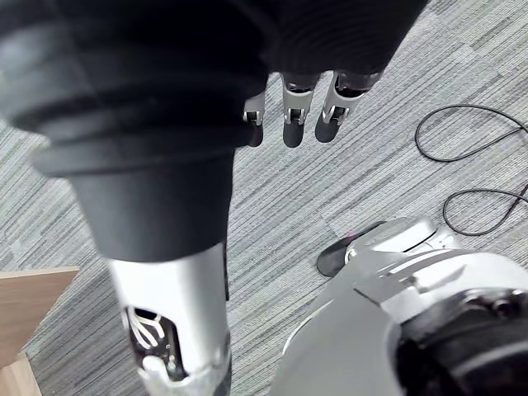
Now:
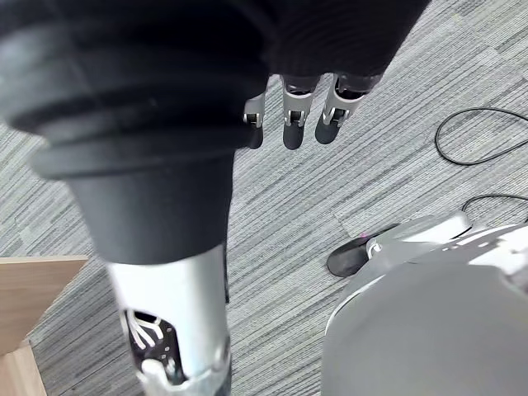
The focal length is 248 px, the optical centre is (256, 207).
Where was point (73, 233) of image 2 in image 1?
[63, 244]
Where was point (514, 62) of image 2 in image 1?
[489, 58]
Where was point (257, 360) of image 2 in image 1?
[252, 362]
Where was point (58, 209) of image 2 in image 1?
[47, 220]
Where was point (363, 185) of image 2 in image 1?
[347, 185]
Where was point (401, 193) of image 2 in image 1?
[384, 192]
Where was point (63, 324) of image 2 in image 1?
[58, 335]
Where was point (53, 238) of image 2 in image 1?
[44, 249]
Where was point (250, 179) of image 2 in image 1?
[237, 183]
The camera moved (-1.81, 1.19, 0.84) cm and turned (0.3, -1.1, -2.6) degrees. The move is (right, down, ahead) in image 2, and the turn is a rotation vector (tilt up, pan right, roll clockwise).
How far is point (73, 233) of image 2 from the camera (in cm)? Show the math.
Same point in image 1: (63, 244)
Lens distortion: small
Without the rotation = (63, 244) rotated by (-0.3, 1.1, 2.6) degrees = (69, 236)
Parallax in x = 69 − 73 = -4 px, too small to triangulate
Depth by eye ≈ 80.3 cm
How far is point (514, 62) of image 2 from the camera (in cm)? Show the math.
Same point in image 1: (489, 58)
Lens distortion: too large to triangulate
Depth by eye ≈ 50.8 cm
